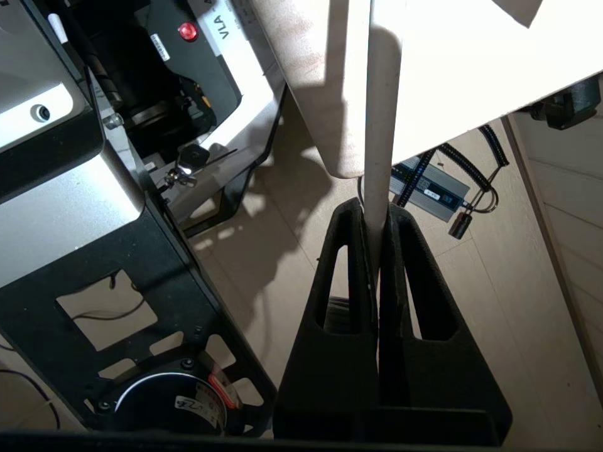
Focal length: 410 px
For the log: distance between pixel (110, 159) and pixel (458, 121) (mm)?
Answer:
235 mm
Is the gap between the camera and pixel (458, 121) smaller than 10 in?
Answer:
yes
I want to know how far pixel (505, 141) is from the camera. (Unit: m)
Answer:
0.92 m
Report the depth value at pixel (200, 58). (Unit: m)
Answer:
0.65 m
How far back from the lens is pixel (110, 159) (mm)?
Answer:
297 mm
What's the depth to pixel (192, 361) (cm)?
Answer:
33 cm
